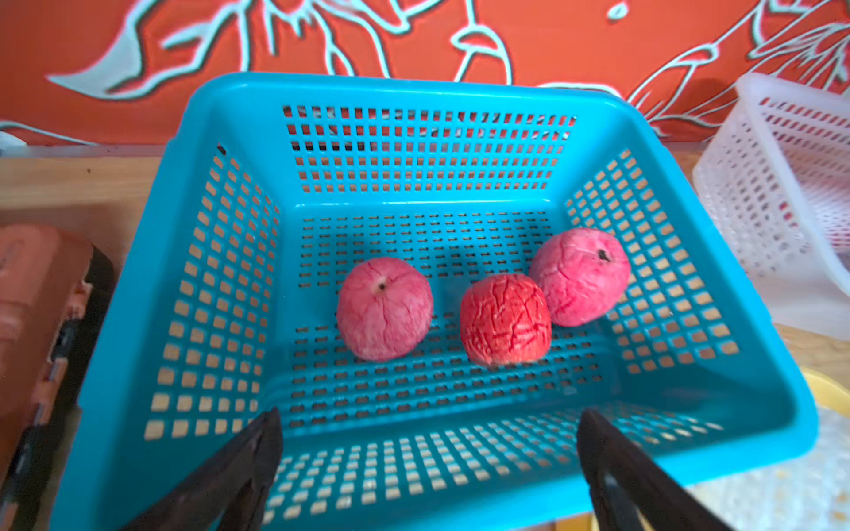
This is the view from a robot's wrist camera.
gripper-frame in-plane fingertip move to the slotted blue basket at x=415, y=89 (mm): left 12 / up 92
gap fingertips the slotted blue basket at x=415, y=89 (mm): 220
